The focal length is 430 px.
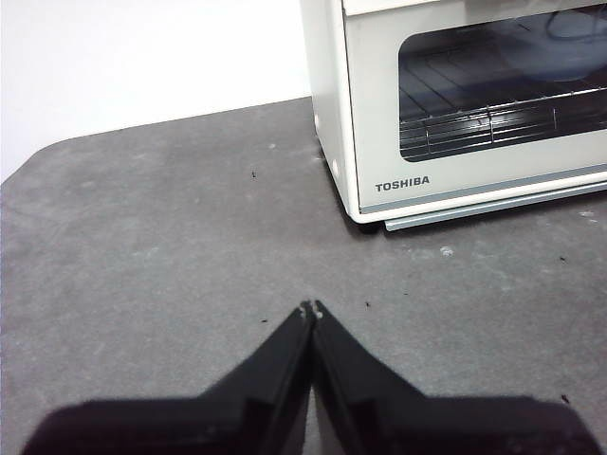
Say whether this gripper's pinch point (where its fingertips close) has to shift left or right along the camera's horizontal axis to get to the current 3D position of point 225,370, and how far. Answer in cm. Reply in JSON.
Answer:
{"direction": "left", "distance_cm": 5.4}

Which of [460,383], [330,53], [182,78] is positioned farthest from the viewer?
[182,78]

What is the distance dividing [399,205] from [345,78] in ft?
0.35

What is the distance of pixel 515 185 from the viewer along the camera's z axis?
336mm

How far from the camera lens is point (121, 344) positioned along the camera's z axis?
11.70 inches

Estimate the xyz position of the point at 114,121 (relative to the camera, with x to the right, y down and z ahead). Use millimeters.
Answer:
(-314, -170, 692)

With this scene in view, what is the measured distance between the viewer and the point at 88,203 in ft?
1.61

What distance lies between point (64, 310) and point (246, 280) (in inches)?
5.61

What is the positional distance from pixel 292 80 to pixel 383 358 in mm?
551

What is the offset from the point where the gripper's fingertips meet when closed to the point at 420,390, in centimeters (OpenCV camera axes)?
(5.9, 5.9, 11.4)

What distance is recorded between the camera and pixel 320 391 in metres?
0.11

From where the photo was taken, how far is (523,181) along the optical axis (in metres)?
0.34

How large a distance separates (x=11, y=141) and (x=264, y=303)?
0.60 metres

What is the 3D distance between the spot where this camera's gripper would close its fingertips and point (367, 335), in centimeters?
16.0

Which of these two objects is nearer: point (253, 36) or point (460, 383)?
point (460, 383)

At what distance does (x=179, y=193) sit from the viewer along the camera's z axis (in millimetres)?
479

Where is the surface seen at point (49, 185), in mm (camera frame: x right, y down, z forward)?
(-330, -54, 548)

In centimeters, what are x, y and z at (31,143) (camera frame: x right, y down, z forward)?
(-44.4, -13.4, 68.9)

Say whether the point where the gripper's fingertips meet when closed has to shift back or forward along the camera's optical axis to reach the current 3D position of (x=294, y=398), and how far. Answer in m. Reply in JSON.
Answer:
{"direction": "back", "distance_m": 0.030}

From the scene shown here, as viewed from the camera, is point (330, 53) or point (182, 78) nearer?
point (330, 53)

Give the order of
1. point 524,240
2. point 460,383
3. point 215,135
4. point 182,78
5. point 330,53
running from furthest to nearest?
point 182,78
point 215,135
point 524,240
point 330,53
point 460,383

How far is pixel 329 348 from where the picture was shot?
97 mm

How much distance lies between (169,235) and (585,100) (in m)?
0.36

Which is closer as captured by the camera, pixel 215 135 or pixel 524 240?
pixel 524 240

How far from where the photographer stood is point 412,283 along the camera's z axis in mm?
309

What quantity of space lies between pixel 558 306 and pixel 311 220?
207mm

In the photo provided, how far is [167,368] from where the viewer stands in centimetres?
27.5
